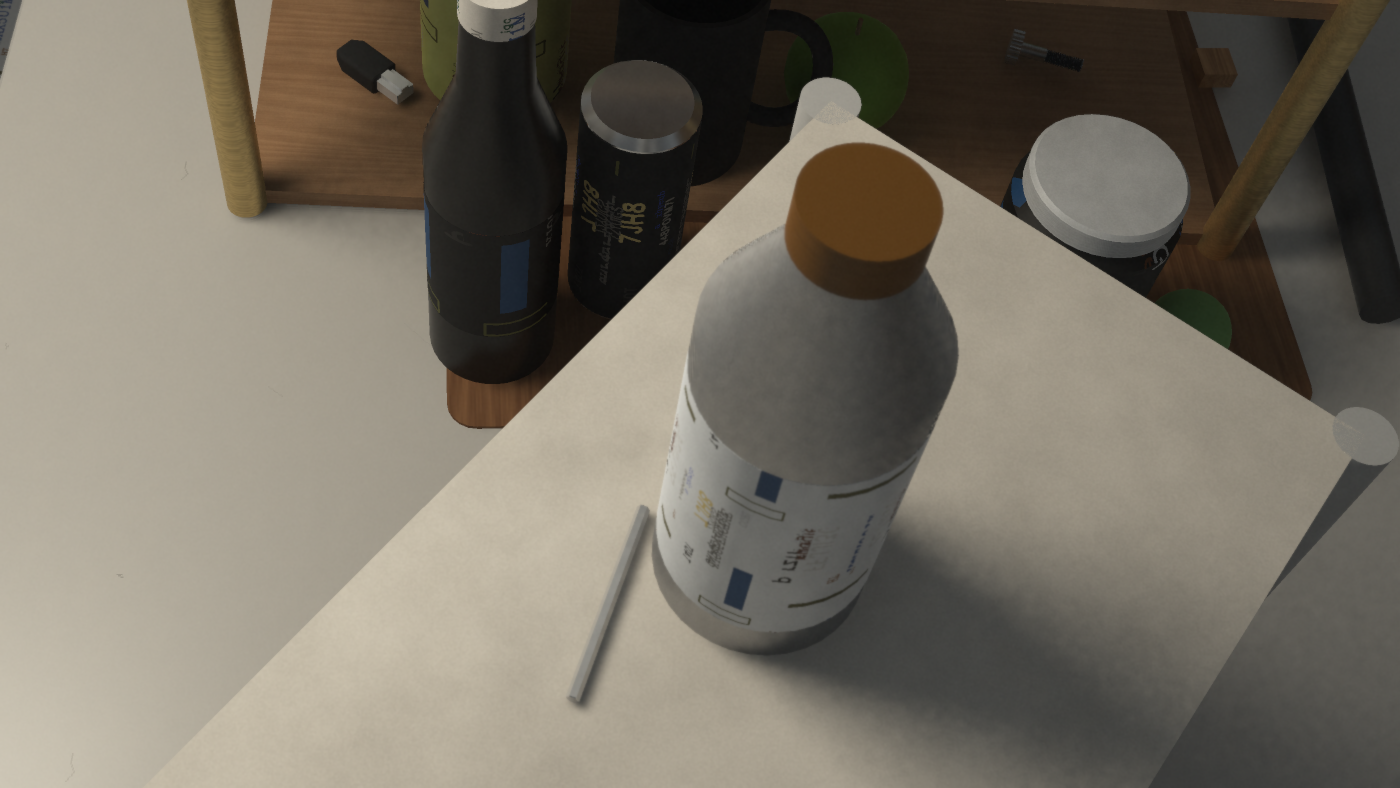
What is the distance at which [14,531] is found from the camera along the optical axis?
737 millimetres

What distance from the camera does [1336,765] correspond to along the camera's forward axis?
747mm

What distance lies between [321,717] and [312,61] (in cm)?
53.4

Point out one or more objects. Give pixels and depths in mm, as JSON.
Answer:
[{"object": "plug", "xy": [373, 70], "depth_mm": 869}, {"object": "block", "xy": [1213, 67], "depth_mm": 955}]

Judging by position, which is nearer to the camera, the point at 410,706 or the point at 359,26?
the point at 410,706

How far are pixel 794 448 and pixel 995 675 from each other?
128 millimetres

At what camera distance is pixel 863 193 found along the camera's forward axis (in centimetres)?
33.6

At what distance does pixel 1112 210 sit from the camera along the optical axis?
0.726 meters

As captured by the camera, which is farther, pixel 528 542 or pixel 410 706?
pixel 528 542

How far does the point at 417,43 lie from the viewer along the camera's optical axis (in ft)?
2.948

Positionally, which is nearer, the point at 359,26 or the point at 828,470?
the point at 828,470

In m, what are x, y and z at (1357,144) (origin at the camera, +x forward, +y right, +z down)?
(0.917, 0.357, -0.135)

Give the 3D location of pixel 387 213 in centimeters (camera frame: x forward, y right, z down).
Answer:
(85.1, -15.7, -9.1)

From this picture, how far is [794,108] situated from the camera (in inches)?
33.50

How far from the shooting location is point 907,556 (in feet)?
1.544

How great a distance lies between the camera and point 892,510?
0.404 meters

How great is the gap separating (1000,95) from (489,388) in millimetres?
334

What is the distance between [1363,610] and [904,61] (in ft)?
1.145
